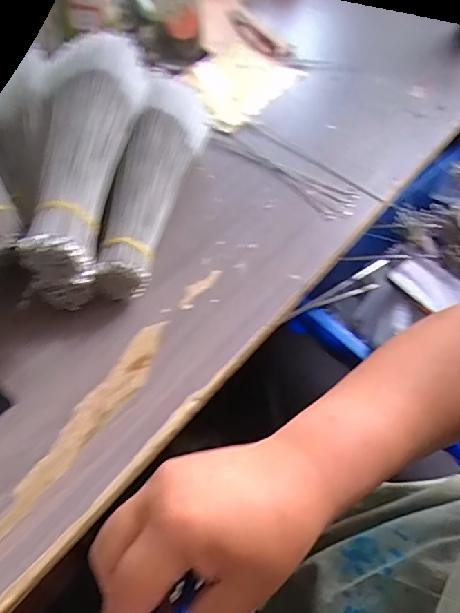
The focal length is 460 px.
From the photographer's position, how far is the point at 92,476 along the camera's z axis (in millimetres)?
312

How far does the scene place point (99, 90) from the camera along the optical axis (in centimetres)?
40.1

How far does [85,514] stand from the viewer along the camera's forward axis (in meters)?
0.299

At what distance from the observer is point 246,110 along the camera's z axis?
1.902 feet

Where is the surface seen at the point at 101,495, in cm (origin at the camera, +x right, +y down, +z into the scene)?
(-8.5, 12.6, 30.6)

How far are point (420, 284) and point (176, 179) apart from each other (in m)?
0.335

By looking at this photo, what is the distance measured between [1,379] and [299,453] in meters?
0.237

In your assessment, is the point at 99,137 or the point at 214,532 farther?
the point at 99,137

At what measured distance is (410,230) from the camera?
59.7 cm

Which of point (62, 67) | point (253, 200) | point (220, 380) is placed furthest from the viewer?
point (253, 200)

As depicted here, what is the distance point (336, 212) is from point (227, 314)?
0.569ft

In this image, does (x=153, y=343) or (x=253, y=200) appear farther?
(x=253, y=200)

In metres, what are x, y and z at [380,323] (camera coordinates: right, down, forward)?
(0.174, 0.020, 0.533)

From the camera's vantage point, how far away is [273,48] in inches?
25.77

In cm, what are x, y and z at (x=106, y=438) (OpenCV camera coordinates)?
(-8.8, 9.4, 32.7)

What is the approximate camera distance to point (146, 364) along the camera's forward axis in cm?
36.5

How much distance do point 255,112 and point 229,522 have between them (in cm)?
49.4

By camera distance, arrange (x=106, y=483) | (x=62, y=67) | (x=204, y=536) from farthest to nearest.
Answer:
(x=62, y=67)
(x=106, y=483)
(x=204, y=536)

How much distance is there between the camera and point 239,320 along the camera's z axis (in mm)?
398

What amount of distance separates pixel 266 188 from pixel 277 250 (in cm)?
9.4

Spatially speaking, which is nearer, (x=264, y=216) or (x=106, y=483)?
(x=106, y=483)

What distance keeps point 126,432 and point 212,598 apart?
5.84 inches

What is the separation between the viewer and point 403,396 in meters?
0.275
